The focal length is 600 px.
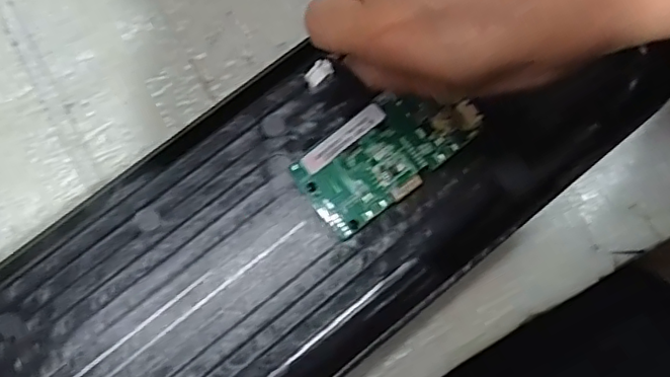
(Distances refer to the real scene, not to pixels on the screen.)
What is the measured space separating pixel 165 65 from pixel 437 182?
158 mm

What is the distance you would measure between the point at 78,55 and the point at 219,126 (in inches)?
3.44

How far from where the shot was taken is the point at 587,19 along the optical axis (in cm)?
20.5

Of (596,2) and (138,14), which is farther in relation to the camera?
(138,14)

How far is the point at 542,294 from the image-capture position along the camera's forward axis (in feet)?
0.988

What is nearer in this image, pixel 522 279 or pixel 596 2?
pixel 596 2

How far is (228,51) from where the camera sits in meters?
0.325

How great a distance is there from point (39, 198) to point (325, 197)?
146mm

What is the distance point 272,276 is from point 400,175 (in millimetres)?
81

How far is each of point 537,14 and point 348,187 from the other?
0.128 m

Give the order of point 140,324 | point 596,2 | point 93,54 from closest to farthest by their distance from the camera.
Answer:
1. point 596,2
2. point 140,324
3. point 93,54

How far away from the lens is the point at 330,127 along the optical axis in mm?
311

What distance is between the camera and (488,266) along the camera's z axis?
30.2cm

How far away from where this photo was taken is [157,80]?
31.9 cm

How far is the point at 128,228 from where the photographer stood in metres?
0.300

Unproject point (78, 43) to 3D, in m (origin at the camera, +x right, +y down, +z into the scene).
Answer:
(-0.139, -0.079, 0.324)

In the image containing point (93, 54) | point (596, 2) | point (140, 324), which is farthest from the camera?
point (93, 54)

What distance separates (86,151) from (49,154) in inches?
0.73

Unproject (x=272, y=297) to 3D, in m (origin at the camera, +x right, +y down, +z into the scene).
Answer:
(-0.030, 0.053, 0.293)

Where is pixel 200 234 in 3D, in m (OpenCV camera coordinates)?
(-0.067, 0.023, 0.301)

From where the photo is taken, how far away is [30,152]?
309mm

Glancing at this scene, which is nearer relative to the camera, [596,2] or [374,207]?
[596,2]

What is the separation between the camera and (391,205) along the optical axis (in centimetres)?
30.2
